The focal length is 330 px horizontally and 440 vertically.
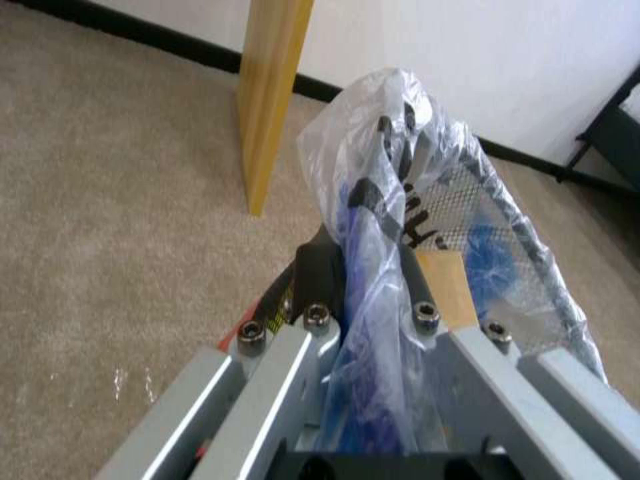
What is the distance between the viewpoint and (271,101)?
583 millimetres

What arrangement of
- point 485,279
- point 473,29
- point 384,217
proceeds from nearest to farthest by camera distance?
point 384,217, point 485,279, point 473,29

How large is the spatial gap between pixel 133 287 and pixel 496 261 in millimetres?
510

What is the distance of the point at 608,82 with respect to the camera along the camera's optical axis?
4.537ft

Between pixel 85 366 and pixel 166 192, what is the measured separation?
290 millimetres

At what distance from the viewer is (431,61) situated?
1133mm

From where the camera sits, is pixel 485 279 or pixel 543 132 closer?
pixel 485 279

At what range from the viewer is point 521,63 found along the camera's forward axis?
1226mm

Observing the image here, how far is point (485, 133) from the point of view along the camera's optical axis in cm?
137.9

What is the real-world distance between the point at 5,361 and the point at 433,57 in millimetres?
1224

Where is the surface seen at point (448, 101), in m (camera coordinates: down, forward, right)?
(-0.396, 1.243, 0.497)

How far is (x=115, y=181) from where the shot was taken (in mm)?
604

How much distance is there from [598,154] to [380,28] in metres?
1.38

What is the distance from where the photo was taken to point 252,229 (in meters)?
0.67

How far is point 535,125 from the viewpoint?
1424 mm

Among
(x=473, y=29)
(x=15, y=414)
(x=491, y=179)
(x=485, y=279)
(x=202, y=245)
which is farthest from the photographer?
(x=473, y=29)

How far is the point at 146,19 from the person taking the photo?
86.4cm

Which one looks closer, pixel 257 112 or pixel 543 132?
pixel 257 112

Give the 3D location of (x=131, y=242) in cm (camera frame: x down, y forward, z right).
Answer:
(0.5, 54.9, -32.0)

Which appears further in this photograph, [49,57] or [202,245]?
[49,57]

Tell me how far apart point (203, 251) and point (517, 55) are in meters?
1.25

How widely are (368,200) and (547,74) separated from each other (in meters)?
1.55

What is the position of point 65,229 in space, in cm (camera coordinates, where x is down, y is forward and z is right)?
(-1.2, 51.7, -41.0)
